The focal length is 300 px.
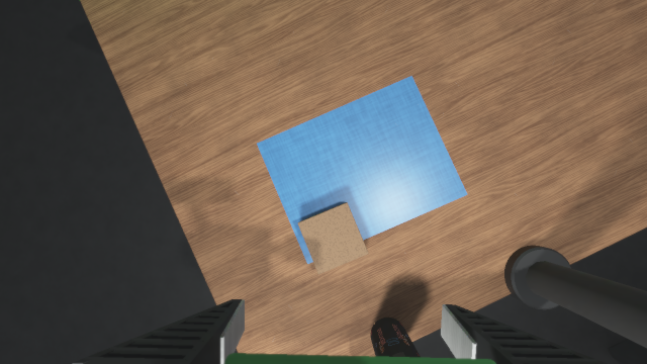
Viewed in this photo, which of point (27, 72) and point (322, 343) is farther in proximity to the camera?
point (27, 72)

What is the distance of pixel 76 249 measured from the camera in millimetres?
1129

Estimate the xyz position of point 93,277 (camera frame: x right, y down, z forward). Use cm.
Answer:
(-84.6, 35.1, 112.1)

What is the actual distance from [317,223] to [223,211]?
15.7cm

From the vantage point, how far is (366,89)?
1.597 ft

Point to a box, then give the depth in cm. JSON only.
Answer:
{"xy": [333, 238], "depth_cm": 43.4}

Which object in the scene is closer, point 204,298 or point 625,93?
point 625,93

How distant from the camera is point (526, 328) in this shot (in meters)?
1.06

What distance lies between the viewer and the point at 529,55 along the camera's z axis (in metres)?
0.48

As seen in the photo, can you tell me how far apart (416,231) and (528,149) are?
0.22 metres

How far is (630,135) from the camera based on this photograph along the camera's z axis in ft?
1.54

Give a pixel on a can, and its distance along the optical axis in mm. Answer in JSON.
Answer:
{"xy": [391, 339], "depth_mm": 390}

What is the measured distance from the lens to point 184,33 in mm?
501

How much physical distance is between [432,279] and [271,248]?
0.25 metres

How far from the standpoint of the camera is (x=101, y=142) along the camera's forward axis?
1.15m

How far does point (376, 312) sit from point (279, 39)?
458 mm

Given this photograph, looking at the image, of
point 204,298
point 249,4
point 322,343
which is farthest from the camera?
point 204,298

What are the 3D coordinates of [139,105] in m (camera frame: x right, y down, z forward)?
(-0.300, -0.124, 0.496)

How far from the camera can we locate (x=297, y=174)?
48.1cm
